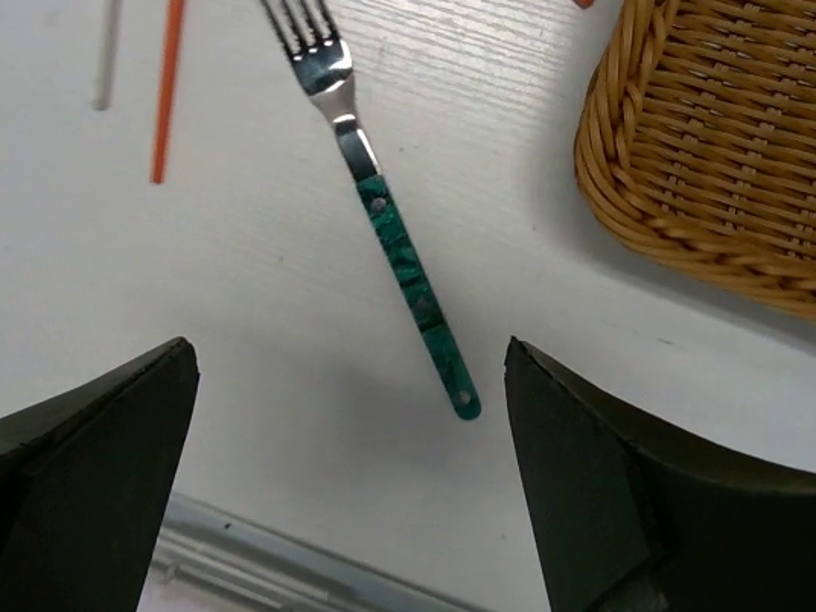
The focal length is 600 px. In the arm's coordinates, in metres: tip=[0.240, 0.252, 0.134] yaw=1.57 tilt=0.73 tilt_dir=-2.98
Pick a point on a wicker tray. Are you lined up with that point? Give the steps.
Wicker tray: at (720, 131)
Spot straight below the gripper: (399, 285)
Gap right in the image ≈ 0.125 m
Gap up in the image ≈ 0.064 m
Image right, in the arm's axes = (cos(yaw), sin(yaw)) = (cos(1.57), sin(1.57)) = (0.001, 1.000)
Image up, in the arm's axes = (-sin(yaw), cos(yaw)) = (-1.000, 0.001)
Move = gap right × image right + gap up × image up = 0.125 × (0.001, 1.000) + 0.064 × (-1.000, 0.001) = (-0.064, 0.125) m
Target = tip + move = (0.240, 0.252) + (-0.064, 0.125) = (0.176, 0.377) m
Distance to move = √((-0.064)² + 0.125²) = 0.140 m
Lined up (within 0.02 m)? 0.140 ≥ 0.02, so no
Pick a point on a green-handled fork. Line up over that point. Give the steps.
Green-handled fork: at (305, 28)
Spot straight below the gripper: (399, 285)
Gap right in the image ≈ -0.041 m
Gap up in the image ≈ 0.107 m
Image right, in the arm's axes = (cos(yaw), sin(yaw)) = (cos(1.57), sin(1.57)) = (0.001, 1.000)
Image up, in the arm's axes = (-sin(yaw), cos(yaw)) = (-1.000, 0.001)
Move = gap right × image right + gap up × image up = -0.041 × (0.001, 1.000) + 0.107 × (-1.000, 0.001) = (-0.107, -0.041) m
Target = tip + move = (0.240, 0.252) + (-0.107, -0.041) = (0.133, 0.211) m
Distance to move = √((-0.107)² + (-0.041)²) = 0.115 m
Lined up before the move (within 0.02 m)? 0.115 ≥ 0.02, so no
